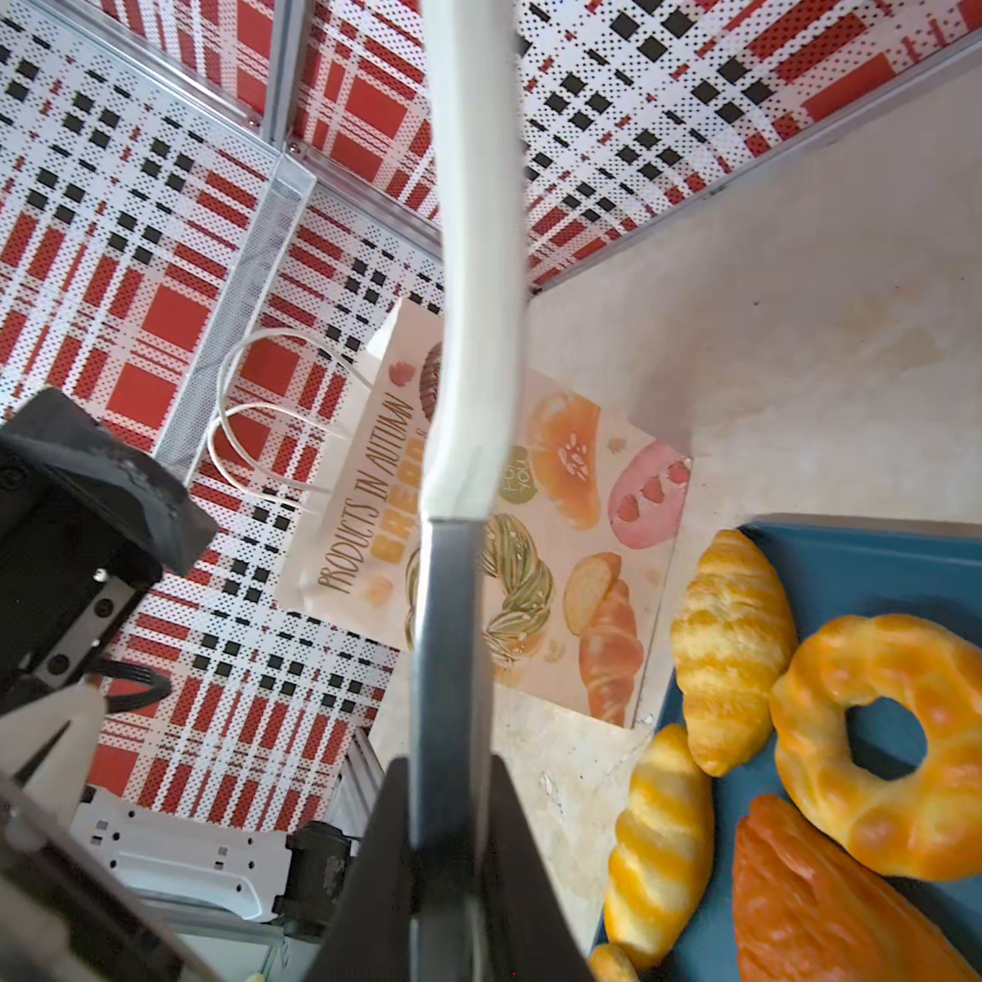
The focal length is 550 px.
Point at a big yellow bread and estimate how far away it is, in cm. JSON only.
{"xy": [731, 636], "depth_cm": 31.4}
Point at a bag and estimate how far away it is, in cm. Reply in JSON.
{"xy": [579, 537], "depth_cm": 40.0}
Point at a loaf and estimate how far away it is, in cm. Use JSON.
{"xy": [661, 861], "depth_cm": 31.0}
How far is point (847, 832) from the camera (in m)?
0.24
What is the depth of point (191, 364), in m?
0.78
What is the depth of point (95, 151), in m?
0.75
